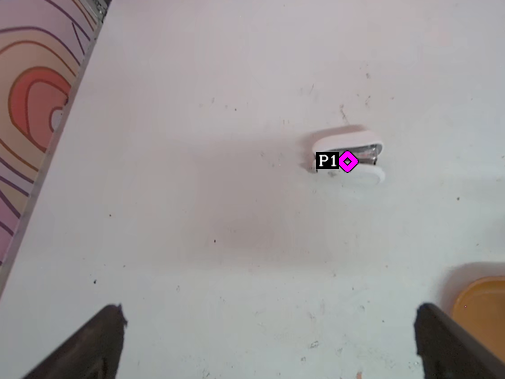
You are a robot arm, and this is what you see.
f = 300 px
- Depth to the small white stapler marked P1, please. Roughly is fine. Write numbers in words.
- twenty-five centimetres
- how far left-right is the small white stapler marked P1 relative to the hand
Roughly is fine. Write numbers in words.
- seven centimetres to the right
